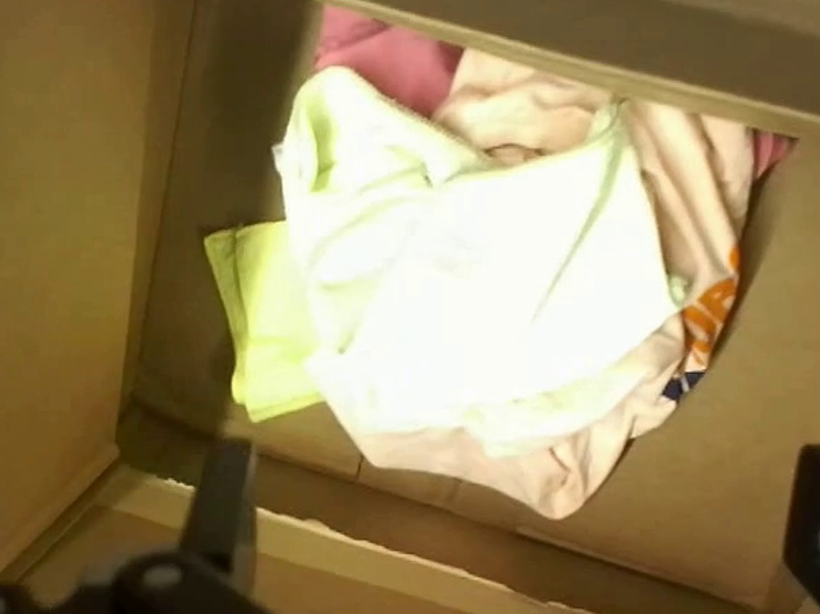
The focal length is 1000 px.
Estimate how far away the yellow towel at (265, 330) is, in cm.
66.7
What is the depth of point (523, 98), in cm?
53.1
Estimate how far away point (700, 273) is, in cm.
54.2
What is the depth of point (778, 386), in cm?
61.4
